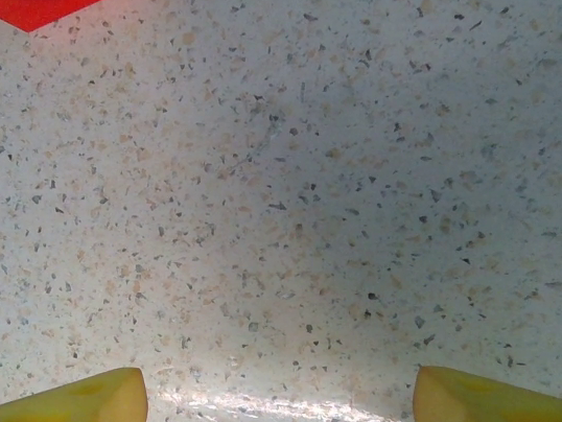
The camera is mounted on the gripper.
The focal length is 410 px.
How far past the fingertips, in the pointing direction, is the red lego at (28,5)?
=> Around 3.5 inches
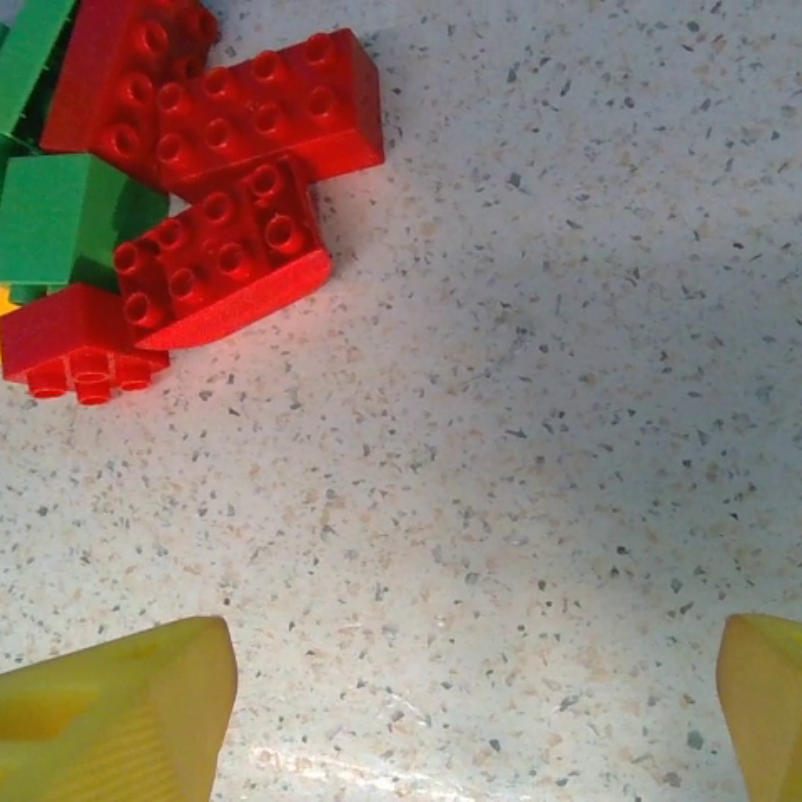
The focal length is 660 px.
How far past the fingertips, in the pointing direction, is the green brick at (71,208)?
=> Around 4.7 inches
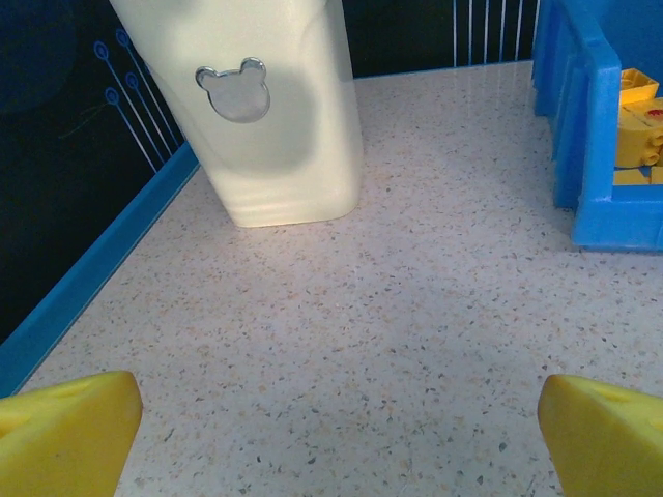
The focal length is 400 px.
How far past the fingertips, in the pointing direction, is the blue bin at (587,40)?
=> Around 7.2 inches
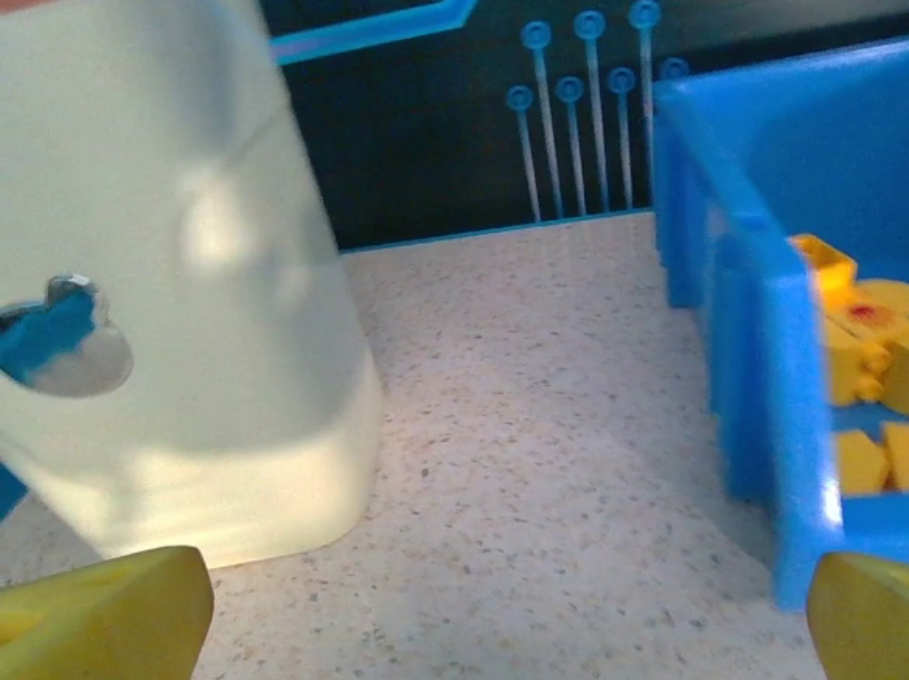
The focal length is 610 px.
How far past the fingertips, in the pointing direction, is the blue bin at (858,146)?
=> Around 9.9 inches
